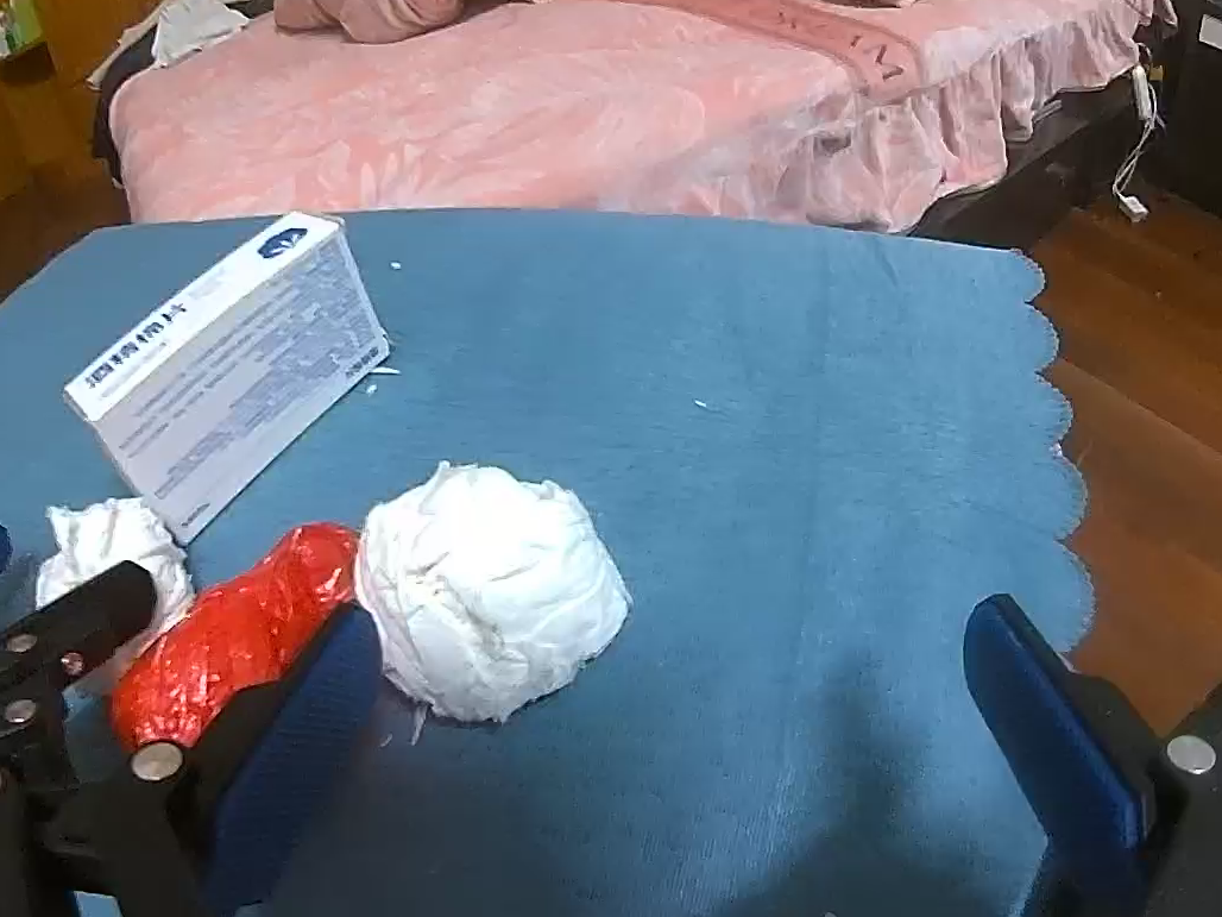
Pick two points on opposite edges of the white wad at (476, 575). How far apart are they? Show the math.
Real span ≈ 5.1 cm
Opposite edges: (423, 483), (545, 695)
Span in the image = sqrt((545 - 423)^2 + (695 - 483)^2) = 245 px
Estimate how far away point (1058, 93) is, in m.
0.99
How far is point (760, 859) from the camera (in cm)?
12.4
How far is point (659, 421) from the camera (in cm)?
21.7
